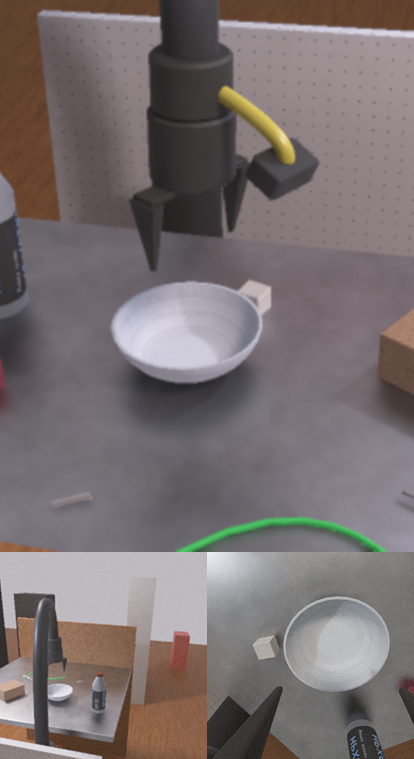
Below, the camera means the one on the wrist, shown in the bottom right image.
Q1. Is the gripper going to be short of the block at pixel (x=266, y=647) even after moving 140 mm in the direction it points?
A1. No.

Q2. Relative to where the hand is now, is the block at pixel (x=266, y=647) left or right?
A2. Left.

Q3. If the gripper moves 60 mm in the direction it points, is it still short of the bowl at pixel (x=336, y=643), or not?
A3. Yes.

